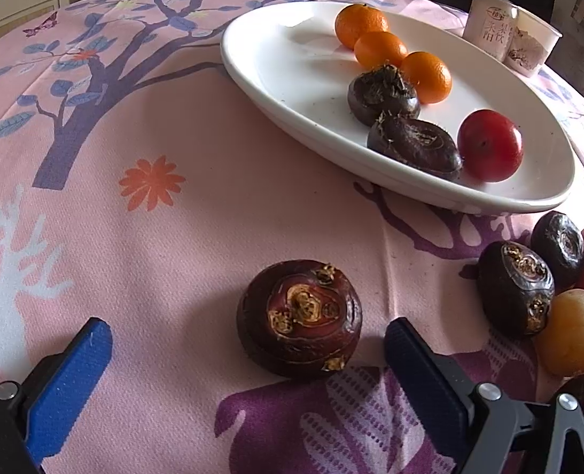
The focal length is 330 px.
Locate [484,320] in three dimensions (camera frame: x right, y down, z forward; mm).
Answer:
(87, 37, 125)

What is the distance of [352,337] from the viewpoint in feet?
0.322

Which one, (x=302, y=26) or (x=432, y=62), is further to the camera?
(x=302, y=26)

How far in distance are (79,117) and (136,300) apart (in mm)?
141

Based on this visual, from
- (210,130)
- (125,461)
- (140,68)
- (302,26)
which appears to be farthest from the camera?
(302,26)

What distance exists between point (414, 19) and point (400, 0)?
23.5 centimetres

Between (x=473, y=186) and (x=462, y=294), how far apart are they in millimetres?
62

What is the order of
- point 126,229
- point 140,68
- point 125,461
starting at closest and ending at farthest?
point 125,461
point 126,229
point 140,68

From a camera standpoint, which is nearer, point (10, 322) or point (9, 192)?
point (10, 322)

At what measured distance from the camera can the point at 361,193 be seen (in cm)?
15.4

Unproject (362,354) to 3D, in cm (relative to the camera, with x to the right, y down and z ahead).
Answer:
(2.6, 4.2, 11.3)

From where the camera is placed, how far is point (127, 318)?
4.24 inches

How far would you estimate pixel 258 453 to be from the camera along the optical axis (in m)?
0.089

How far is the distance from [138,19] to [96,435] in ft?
1.218

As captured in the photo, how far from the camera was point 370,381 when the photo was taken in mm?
107

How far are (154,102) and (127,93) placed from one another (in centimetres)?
2.7

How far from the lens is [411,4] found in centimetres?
40.6

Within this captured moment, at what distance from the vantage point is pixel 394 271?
133 mm

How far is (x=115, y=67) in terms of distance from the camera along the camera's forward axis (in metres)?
0.209

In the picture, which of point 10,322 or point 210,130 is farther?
point 210,130

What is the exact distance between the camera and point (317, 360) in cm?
9.4

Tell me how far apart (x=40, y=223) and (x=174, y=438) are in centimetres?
11.6

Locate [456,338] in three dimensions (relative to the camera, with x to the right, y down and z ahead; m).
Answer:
(0.068, 0.041, 0.119)
